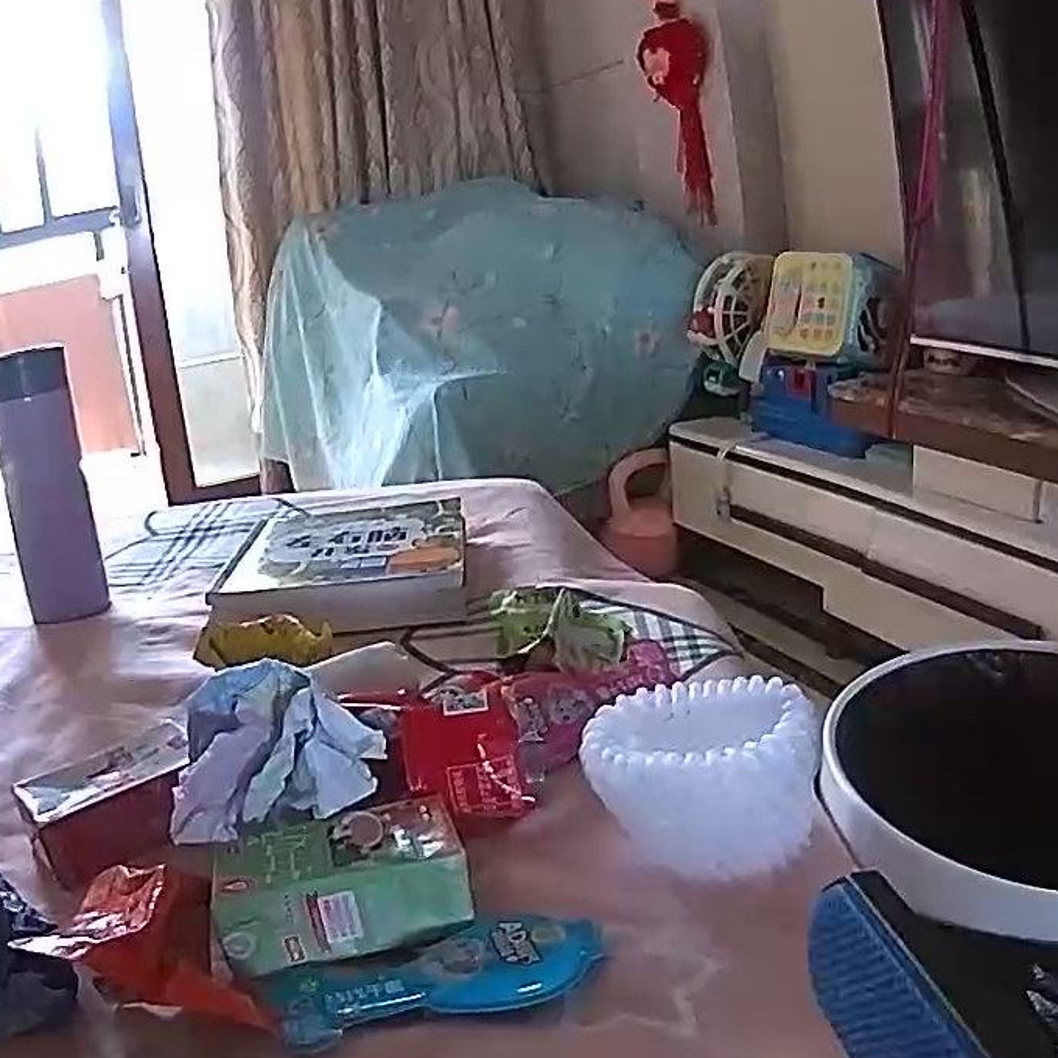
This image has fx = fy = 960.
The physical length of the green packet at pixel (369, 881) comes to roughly 8.4 cm.
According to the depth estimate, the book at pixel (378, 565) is 60.2 cm from the camera.
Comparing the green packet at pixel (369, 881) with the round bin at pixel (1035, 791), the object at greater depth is the round bin.
